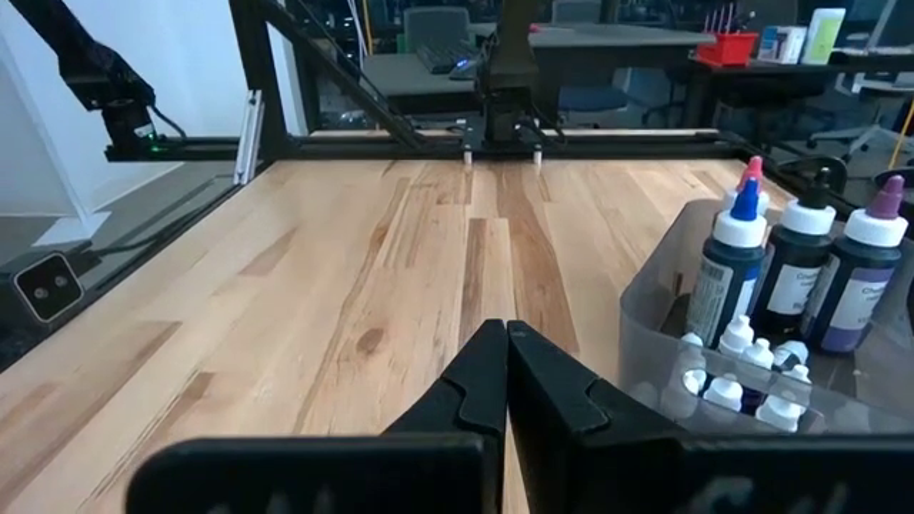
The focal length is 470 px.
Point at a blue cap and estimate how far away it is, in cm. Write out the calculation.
Pixel: (744, 212)
Edge pixels: (742, 220), (747, 180)
Apparent size = √((747 − 742)² + (220 − 180)²) = 40 px
Physical size ≈ 2.4 cm
Depth = focal length × physical size ÷ apparent size = 470 × 2.4 ÷ 40 = 28.2 cm
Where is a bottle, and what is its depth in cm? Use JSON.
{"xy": [731, 252], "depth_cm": 28.2}
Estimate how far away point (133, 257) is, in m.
0.46
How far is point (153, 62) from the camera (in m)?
2.94
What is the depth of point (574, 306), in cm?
38.2
